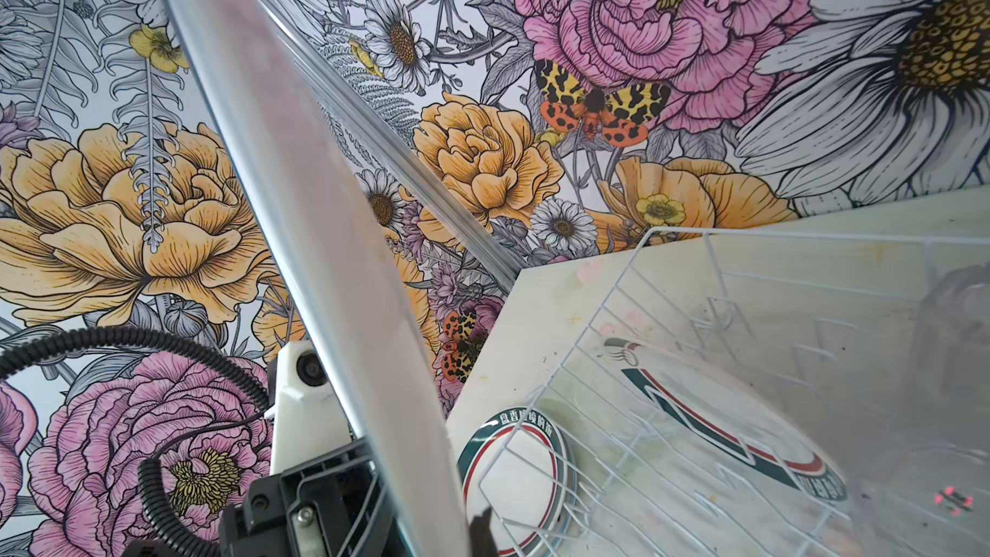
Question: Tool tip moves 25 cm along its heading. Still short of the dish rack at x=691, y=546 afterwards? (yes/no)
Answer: No.

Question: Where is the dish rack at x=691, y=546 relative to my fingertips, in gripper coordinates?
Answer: Move the gripper 0.21 m right, 0.22 m down and 0.14 m forward.

